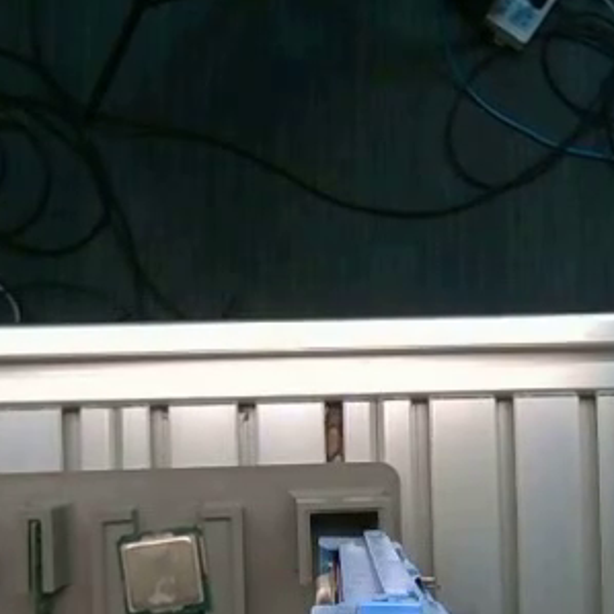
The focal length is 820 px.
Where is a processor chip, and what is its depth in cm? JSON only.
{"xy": [161, 563], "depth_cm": 35.0}
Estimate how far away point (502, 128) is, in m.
1.270
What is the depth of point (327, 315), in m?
1.249
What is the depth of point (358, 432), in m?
0.377
